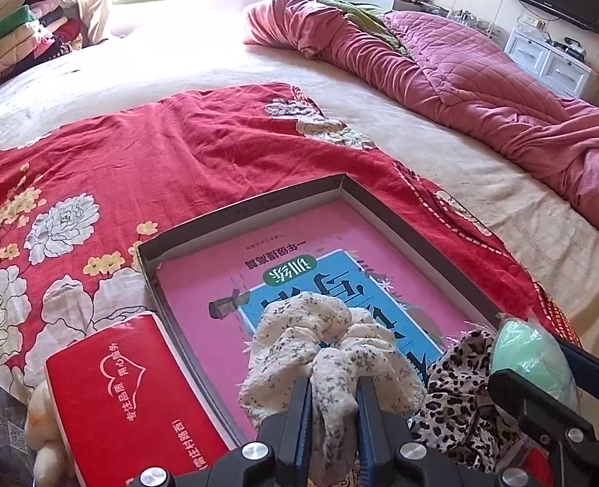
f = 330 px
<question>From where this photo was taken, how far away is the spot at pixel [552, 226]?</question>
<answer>41.0 cm.</answer>
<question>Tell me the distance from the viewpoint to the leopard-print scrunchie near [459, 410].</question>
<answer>15.9 cm.</answer>
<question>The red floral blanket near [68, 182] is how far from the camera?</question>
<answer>37.4 cm.</answer>
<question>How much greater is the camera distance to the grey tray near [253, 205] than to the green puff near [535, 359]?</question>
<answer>19.9 cm.</answer>
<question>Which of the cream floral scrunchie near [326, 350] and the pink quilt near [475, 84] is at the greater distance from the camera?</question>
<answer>The pink quilt.</answer>
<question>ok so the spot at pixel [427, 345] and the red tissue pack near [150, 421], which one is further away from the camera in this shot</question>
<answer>The spot at pixel [427, 345].</answer>
